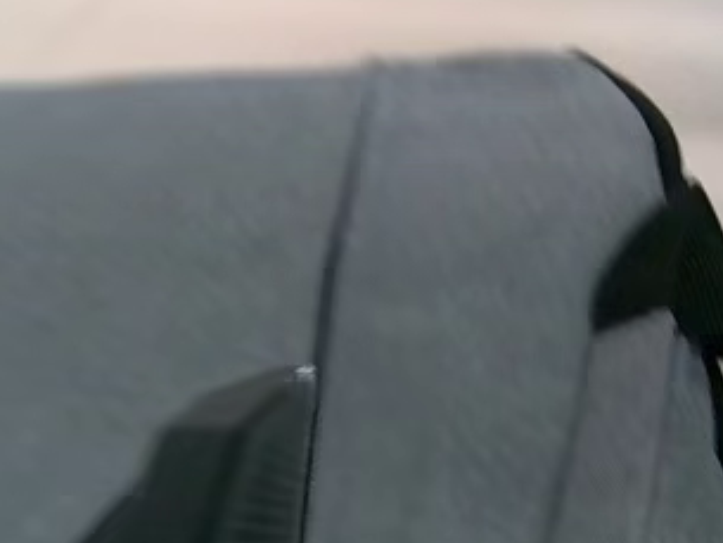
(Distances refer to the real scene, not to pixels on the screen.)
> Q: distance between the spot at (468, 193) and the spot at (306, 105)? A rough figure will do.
Taking depth into account, the spot at (468, 193) and the spot at (306, 105) are 3 in apart.
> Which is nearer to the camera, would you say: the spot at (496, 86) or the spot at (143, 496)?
Looking at the spot at (496, 86) and the spot at (143, 496), the camera sits closer to the spot at (143, 496).
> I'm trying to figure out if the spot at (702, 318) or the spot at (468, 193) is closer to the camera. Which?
Measured from the camera, the closer of the spot at (702, 318) and the spot at (468, 193) is the spot at (702, 318).
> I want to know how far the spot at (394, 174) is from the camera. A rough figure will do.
The spot at (394, 174) is at a depth of 10 in.
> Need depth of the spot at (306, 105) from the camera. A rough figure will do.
The spot at (306, 105) sits 12 in from the camera.
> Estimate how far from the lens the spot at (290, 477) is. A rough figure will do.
Measured from the camera, the spot at (290, 477) is 3 in away.
